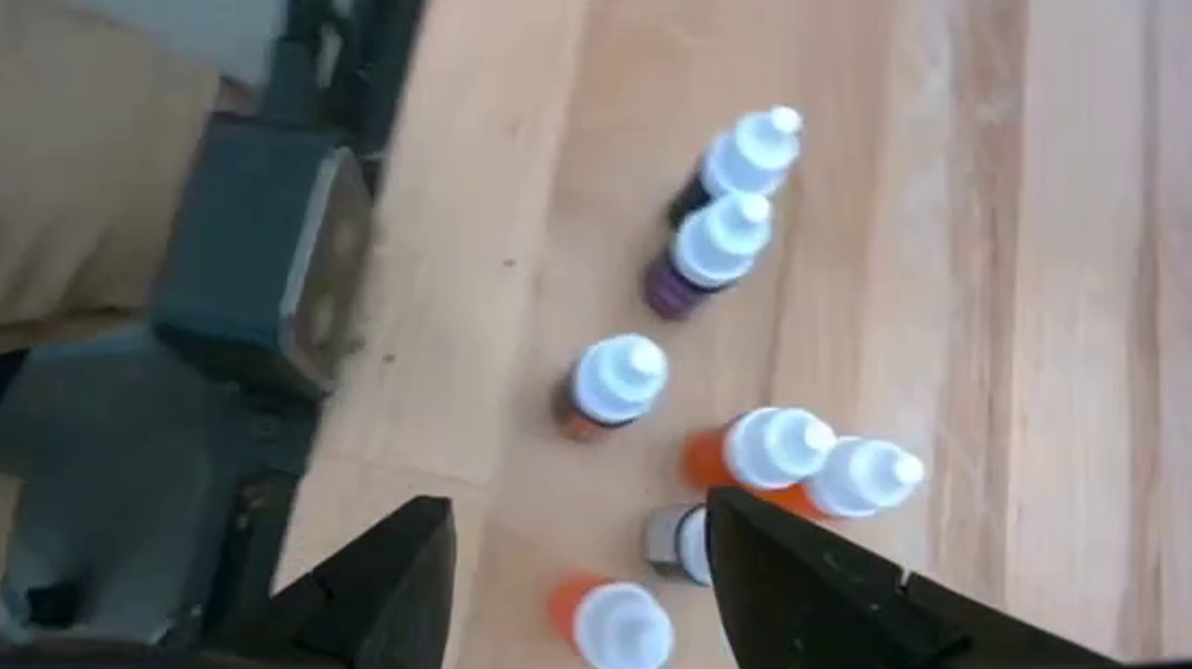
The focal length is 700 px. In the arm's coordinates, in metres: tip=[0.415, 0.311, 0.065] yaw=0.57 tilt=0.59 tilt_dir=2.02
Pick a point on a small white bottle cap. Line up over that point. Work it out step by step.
Small white bottle cap: at (625, 629)
Where the gripper would land: (536, 526)
Error right in the picture ~ 0.012 m
Error up in the picture ~ -0.020 m
Picture right, in the arm's axes = (cos(yaw), sin(yaw)) = (cos(0.57), sin(0.57)) = (0.842, 0.540)
Picture up, in the arm's axes = (-sin(yaw), cos(yaw)) = (-0.540, 0.842)
Move = error right * picture right + error up * picture up = 0.012 * (0.842, 0.540) + (-0.020) * (-0.540, 0.842) = (0.021, -0.010) m
Target = tip + move = (0.415, 0.311) + (0.021, -0.010) = (0.436, 0.301) m
Length of the move = sqrt(0.021**2 + (-0.010)**2) = 0.023 m
Lined up before the move (within 0.02 m)? 0.023 >= 0.02, so no
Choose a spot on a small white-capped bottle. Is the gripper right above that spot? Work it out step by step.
Small white-capped bottle: at (614, 385)
Where the gripper would land: (536, 526)
Error right in the picture ~ 0.011 m
Error up in the picture ~ 0.027 m
Picture right, in the arm's axes = (cos(yaw), sin(yaw)) = (cos(0.57), sin(0.57)) = (0.842, 0.540)
Picture up, in the arm's axes = (-sin(yaw), cos(yaw)) = (-0.540, 0.842)
Move = error right * picture right + error up * picture up = 0.011 * (0.842, 0.540) + 0.027 * (-0.540, 0.842) = (-0.005, 0.029) m
Target = tip + move = (0.415, 0.311) + (-0.005, 0.029) = (0.410, 0.340) m
Length of the move = sqrt((-0.005)**2 + 0.029**2) = 0.029 m
Lined up (within 0.02 m)? 0.029 >= 0.02, so no
